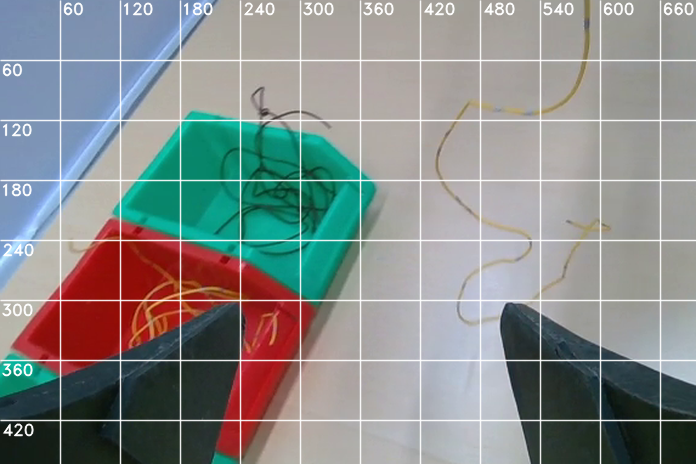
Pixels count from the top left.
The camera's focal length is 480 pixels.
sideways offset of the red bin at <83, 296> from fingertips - 23.6 centimeters left
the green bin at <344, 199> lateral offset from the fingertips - 3.1 centimeters left
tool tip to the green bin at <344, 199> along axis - 20.7 centimeters
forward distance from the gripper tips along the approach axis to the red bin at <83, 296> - 13.2 centimeters
